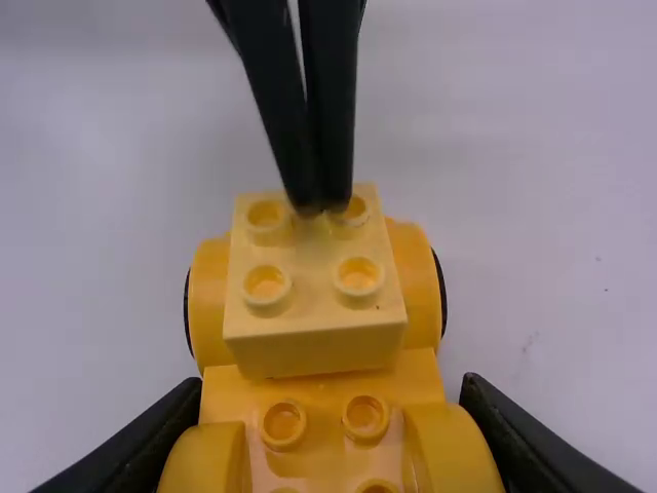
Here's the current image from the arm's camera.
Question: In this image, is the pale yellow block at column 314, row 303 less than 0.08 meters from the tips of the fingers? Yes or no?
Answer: Yes.

